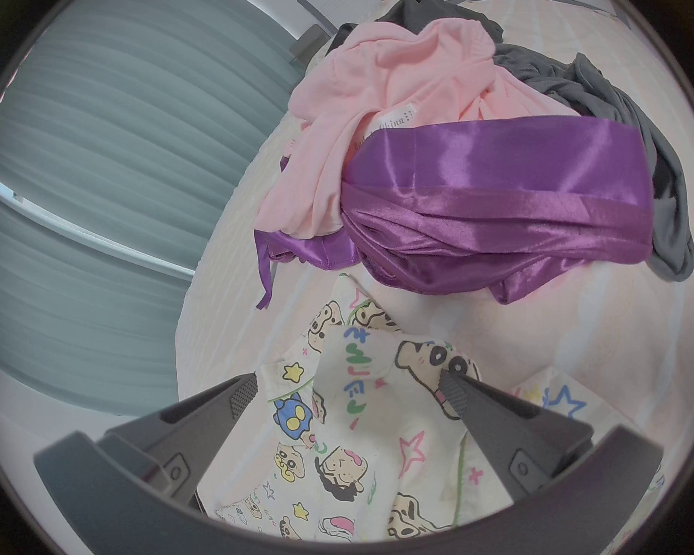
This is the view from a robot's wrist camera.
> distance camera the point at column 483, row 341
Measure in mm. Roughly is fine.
I'd say 99 millimeters.
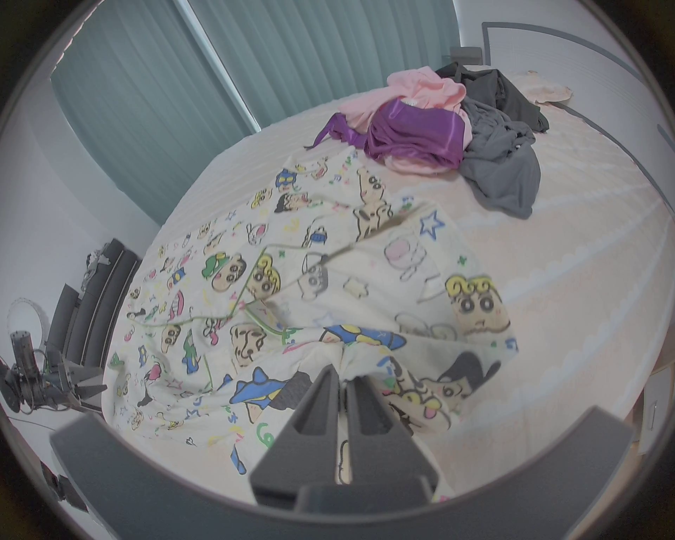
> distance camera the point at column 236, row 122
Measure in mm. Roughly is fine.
I'd say 1057 millimeters.
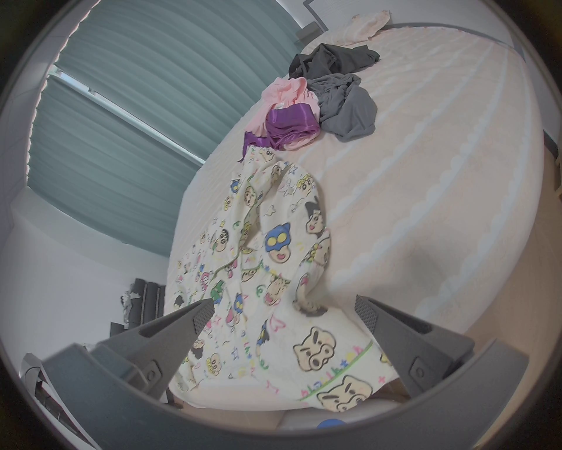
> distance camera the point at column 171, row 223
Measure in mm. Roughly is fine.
I'd say 1815 millimeters.
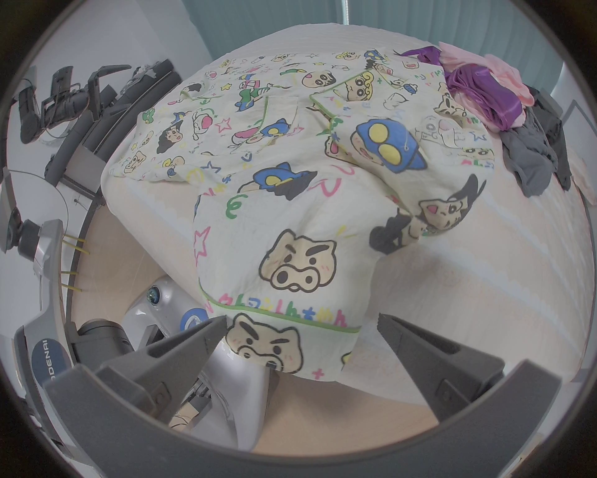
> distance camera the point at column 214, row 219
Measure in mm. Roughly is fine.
I'd say 109 millimeters.
